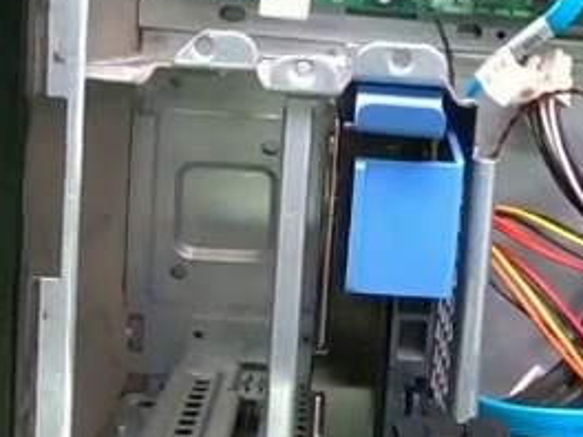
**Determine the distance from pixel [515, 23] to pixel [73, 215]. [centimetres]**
19.4 centimetres

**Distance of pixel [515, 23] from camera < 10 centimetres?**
no

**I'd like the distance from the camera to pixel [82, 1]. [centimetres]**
14.9 centimetres

